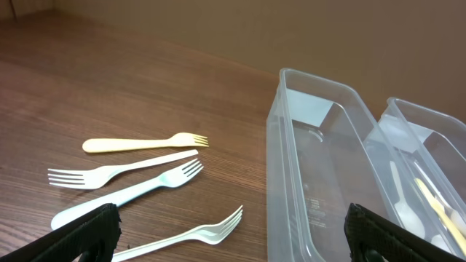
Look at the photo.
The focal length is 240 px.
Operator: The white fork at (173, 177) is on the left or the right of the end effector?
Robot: To center on the white fork at (173, 177), the arm must translate left.
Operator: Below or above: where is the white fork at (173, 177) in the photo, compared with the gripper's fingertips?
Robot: The white fork at (173, 177) appears above the gripper's fingertips in the photo.
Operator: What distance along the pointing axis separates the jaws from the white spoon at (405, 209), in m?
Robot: Along the gripper's pointing direction, the white spoon at (405, 209) lies ahead of the fingertips by 0.125 m.
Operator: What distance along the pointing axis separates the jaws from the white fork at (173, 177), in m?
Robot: The approach-axis offset between the TCP and the white fork at (173, 177) is 0.161 m.
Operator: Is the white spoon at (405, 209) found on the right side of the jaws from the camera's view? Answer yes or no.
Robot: Yes
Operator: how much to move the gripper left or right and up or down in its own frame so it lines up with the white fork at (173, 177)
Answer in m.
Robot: In the end effector's frame, pointing the fingers straight at the white fork at (173, 177) calls for a shift of 0.072 m left and 0.104 m down.
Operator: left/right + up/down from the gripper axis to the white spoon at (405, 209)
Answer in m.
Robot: To center the white spoon at (405, 209) on the tool axis, the gripper moves 0.192 m right and 0.120 m down.
